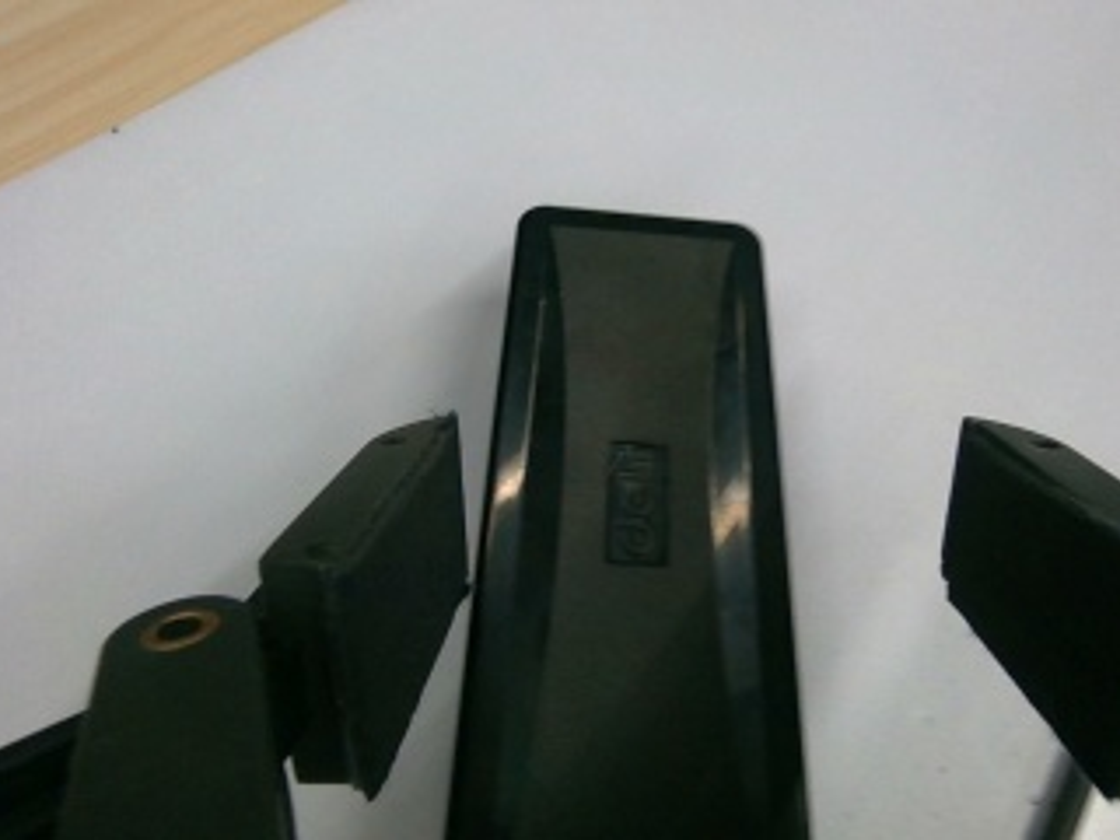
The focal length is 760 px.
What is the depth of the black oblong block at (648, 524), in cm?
12.4
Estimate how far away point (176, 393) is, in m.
0.16
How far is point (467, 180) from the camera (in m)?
0.19
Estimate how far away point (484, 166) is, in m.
0.20
